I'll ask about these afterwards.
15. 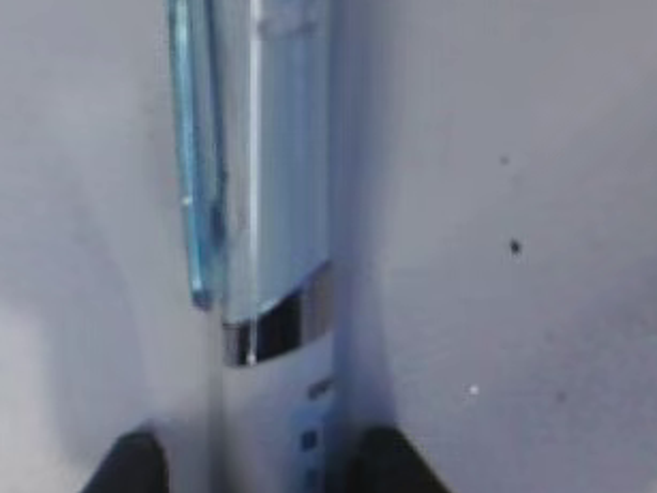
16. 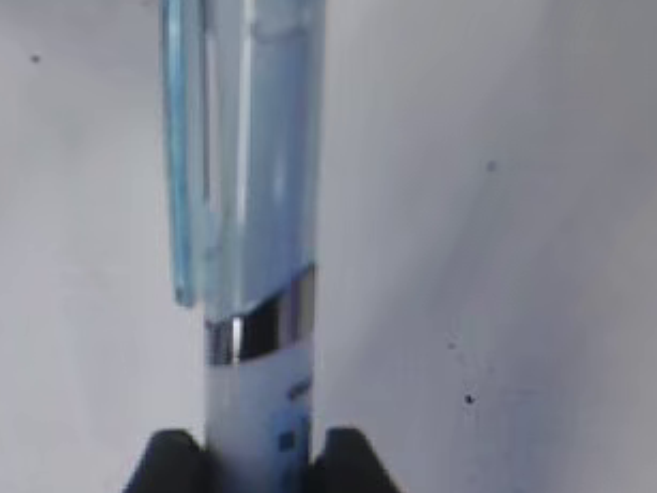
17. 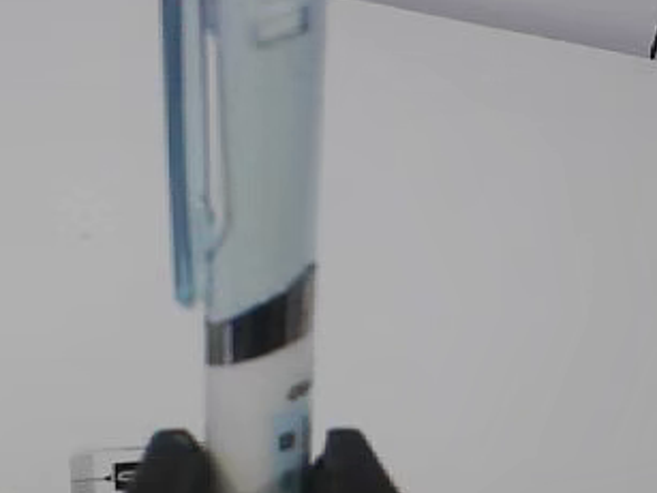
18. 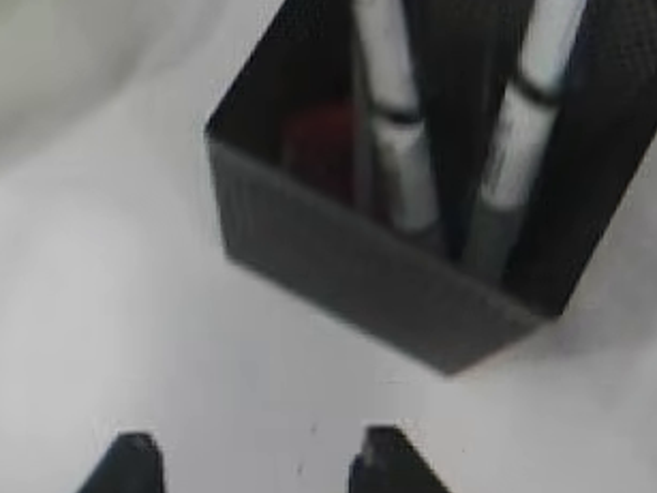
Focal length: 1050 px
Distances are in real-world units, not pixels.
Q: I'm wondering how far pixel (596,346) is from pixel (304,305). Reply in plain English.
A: Somewhere around 8.0 cm.
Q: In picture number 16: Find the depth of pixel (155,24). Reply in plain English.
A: 16.3 cm, roughly.
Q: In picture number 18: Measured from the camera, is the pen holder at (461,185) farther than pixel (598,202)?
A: yes
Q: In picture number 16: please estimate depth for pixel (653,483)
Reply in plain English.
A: It's 17.6 cm away.
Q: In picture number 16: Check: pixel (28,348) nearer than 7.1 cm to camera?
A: no
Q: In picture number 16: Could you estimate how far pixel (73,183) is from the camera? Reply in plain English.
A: 16.9 cm.
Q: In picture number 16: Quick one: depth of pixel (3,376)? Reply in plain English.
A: Pixel (3,376) sits about 17.7 cm away.
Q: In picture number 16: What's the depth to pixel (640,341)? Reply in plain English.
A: It's 17.1 cm away.
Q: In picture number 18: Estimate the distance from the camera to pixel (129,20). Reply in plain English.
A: That's 30.8 cm.
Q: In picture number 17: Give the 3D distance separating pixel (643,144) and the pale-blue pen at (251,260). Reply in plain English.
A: 58.4 cm
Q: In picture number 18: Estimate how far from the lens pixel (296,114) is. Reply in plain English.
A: Its depth is about 26.7 cm.
